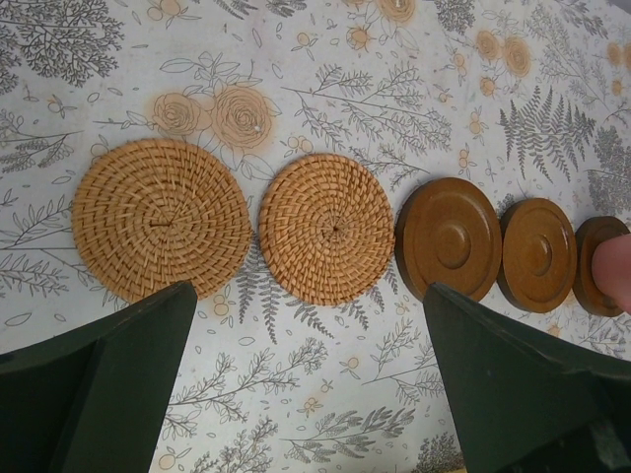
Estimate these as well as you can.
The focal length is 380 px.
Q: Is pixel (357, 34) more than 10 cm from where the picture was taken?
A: yes
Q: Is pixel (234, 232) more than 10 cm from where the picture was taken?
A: yes
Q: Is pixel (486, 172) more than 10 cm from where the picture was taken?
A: yes
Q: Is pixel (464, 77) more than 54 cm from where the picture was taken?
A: no
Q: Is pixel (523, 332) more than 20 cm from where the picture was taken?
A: no
